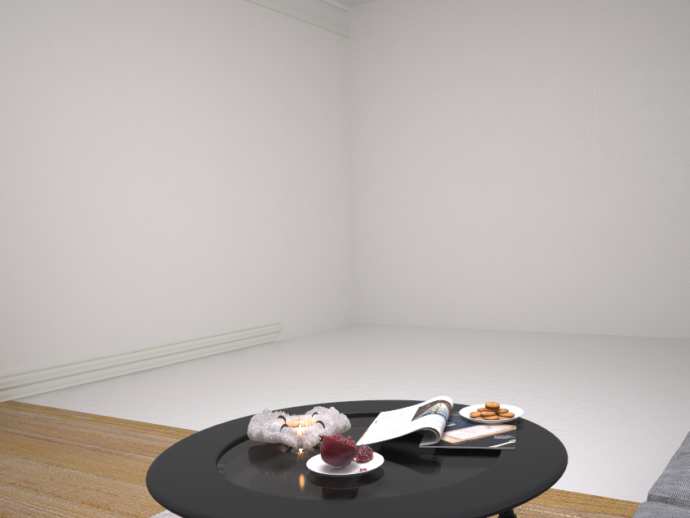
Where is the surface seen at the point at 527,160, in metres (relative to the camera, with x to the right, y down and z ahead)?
(1.62, -0.87, 6.33)

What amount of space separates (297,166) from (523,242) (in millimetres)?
2177

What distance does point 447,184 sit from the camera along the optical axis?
6804 mm

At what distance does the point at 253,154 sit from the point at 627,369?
3.48 meters

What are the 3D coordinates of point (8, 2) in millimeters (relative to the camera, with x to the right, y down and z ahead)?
(-2008, -1533, 4499)

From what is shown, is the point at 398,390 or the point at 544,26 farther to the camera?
the point at 544,26

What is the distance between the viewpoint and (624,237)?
5878 mm

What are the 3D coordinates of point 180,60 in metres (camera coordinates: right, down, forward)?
(-1.24, -1.50, 5.58)

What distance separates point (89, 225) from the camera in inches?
194

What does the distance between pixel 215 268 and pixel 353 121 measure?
2.40 metres

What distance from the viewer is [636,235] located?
5820 millimetres

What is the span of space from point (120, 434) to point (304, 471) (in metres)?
2.29

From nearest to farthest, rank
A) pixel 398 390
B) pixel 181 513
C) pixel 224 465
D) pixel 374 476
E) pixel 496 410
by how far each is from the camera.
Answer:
pixel 181 513 < pixel 374 476 < pixel 224 465 < pixel 496 410 < pixel 398 390

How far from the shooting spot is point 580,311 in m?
6.12

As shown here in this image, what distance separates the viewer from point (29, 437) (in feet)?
11.9

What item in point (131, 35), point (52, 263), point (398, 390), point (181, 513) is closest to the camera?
point (181, 513)

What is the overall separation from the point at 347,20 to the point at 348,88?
27.0 inches

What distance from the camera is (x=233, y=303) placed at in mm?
6026

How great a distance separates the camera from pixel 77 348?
4.86 m

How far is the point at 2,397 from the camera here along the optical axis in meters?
4.43

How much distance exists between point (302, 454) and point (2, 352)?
338 centimetres

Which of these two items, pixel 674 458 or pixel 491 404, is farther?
pixel 491 404

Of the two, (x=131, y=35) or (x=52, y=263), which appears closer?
(x=52, y=263)
